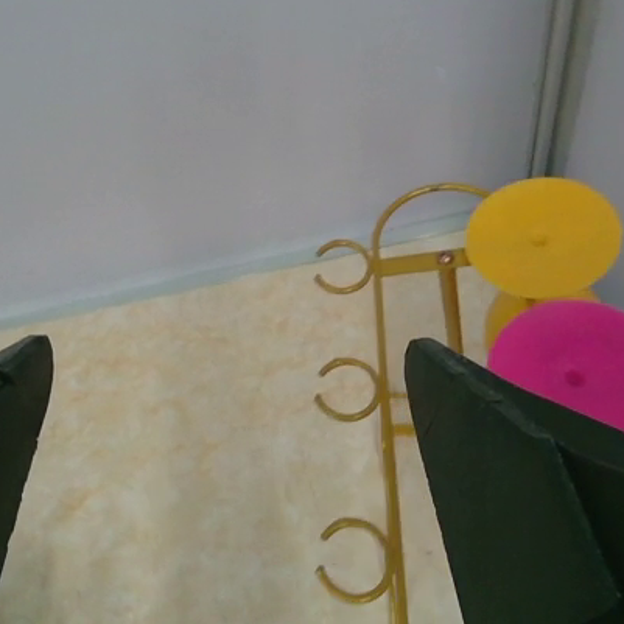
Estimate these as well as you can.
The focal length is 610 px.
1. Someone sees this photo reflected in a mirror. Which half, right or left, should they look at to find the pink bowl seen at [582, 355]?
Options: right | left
left
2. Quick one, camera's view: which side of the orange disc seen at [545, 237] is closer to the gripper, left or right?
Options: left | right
left
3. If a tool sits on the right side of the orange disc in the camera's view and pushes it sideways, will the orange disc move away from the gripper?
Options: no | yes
no
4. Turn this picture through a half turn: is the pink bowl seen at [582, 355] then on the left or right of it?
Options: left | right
left
